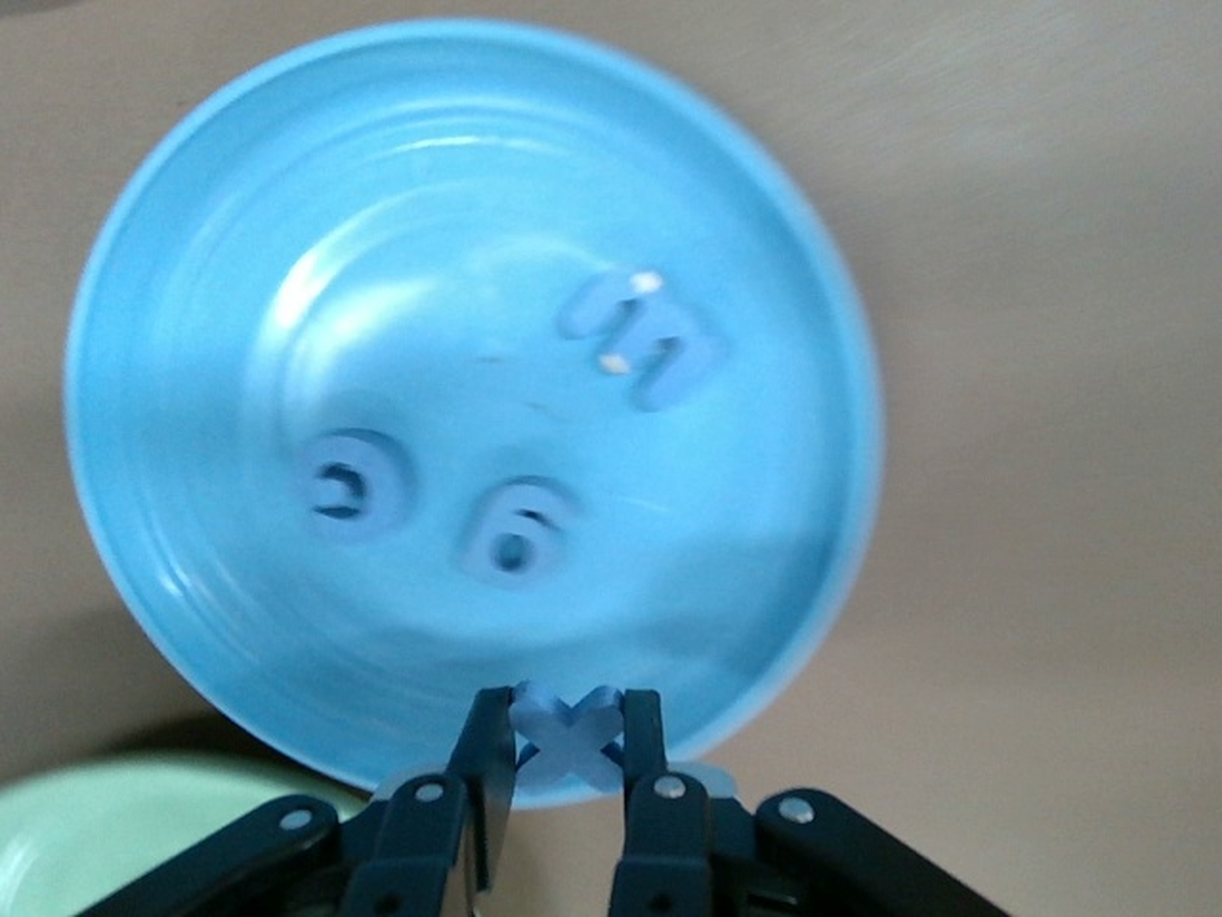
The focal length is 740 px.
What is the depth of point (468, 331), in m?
0.196
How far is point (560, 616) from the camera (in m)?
0.217
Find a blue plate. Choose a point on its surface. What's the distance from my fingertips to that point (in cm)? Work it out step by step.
Where the fingertips would meet: pixel (566, 730), depth ≈ 16.4 cm
Blue plate: pixel (472, 383), depth ≈ 20.0 cm
Ahead = object depth - fingertip depth = 20.0 - 16.4 = 3.6 cm
Right of the fingertips ≈ -2.8 cm
Down from the fingertips ≈ -8.1 cm
Straight-line distance = √(ahead² + right² + down²) = √(3.6² + (-2.8)² + (-8.1)²) = 9.3 cm
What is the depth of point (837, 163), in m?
0.188
